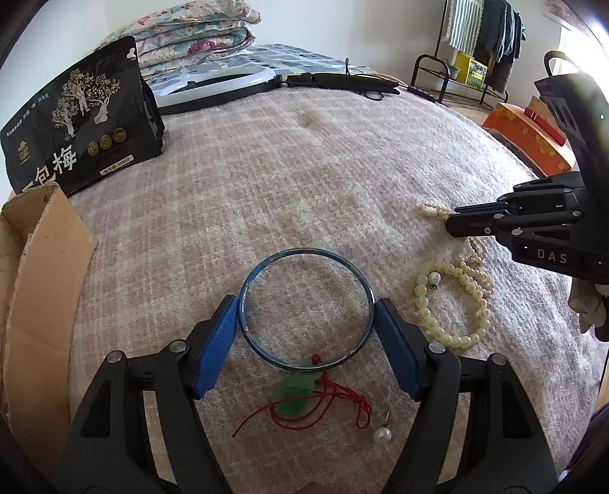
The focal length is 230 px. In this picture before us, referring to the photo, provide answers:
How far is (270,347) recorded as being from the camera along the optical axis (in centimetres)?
10.7

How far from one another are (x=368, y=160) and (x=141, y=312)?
0.220 m

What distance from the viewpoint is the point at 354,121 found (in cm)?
26.6

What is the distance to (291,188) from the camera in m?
0.179

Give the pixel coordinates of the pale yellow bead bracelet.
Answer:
(452, 304)

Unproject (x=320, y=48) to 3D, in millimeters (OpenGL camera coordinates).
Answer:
(106, 1323, -1225)

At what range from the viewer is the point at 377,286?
13.0 cm

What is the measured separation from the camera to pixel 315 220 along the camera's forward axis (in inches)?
6.27

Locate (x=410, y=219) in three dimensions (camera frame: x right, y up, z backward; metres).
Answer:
(0.079, 0.015, -0.164)

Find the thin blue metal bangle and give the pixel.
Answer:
(304, 310)

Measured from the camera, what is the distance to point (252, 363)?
10.2 cm

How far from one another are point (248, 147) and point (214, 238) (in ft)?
0.370

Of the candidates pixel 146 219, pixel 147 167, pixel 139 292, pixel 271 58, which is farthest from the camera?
pixel 271 58

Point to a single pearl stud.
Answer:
[381, 434]

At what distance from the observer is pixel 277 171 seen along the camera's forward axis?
19.1cm

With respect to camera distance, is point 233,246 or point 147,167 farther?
point 147,167

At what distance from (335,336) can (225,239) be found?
0.091m

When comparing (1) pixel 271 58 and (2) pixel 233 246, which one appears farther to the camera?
(1) pixel 271 58

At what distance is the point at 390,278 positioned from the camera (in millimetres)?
134

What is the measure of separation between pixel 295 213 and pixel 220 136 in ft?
0.481
